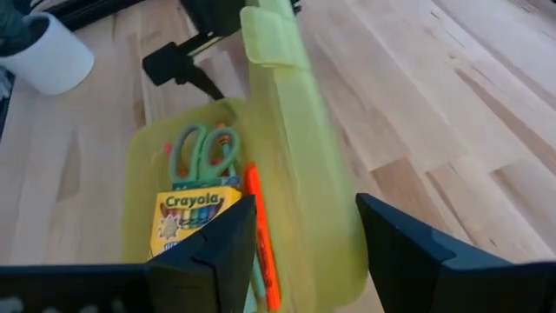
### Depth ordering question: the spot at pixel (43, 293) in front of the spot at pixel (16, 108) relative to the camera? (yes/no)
yes

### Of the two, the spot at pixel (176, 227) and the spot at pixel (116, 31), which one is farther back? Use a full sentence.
Depth comparison of the spot at pixel (176, 227) and the spot at pixel (116, 31): the farther is the spot at pixel (116, 31).

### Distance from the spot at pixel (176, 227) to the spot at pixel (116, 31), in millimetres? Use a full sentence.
The straight-line distance between the spot at pixel (116, 31) and the spot at pixel (176, 227) is 416 mm.

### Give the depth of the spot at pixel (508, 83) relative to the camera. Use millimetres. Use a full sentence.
Judging by eye, the spot at pixel (508, 83) is 280 mm from the camera.

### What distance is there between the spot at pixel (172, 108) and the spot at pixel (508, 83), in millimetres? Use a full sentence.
The spot at pixel (172, 108) and the spot at pixel (508, 83) are 381 mm apart.

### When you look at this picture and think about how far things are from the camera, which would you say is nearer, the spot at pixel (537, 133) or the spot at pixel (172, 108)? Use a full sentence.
Of the spot at pixel (537, 133) and the spot at pixel (172, 108), the camera is closer to the spot at pixel (537, 133).

